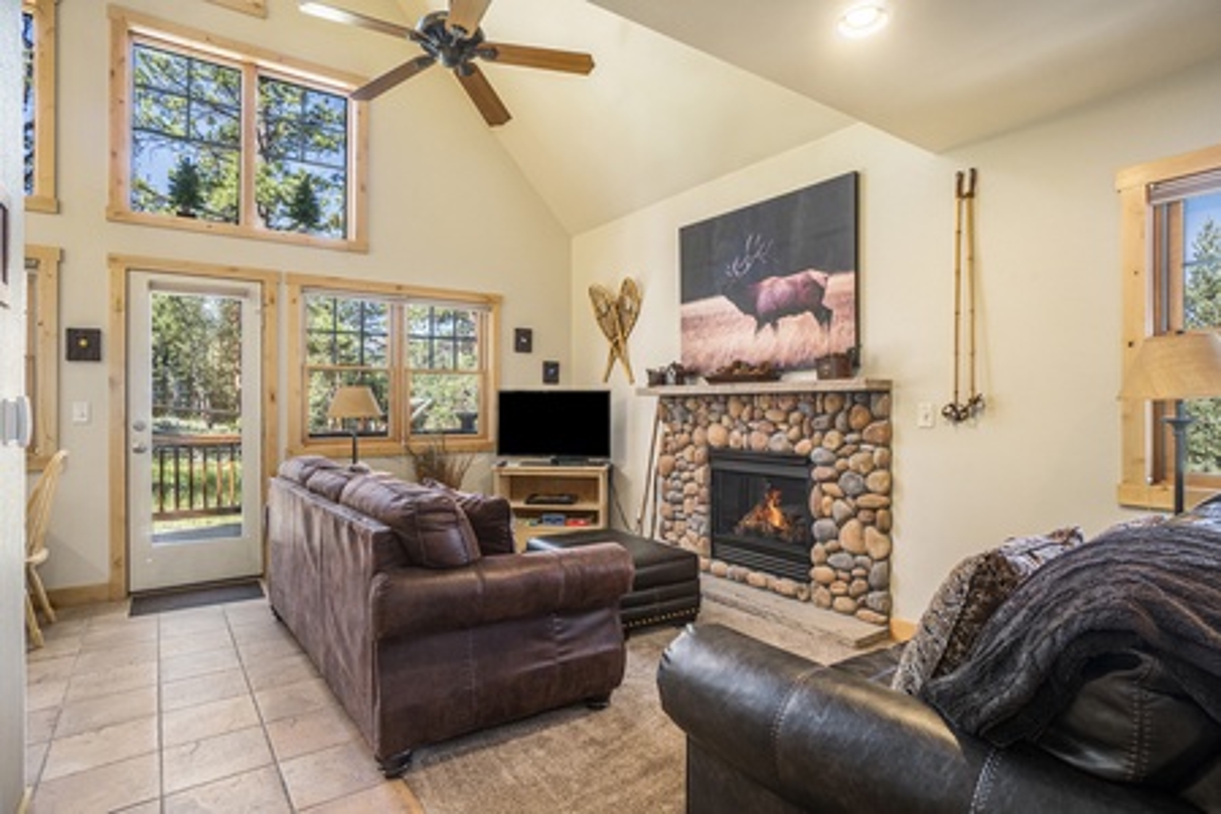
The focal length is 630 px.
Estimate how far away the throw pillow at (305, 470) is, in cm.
329.7
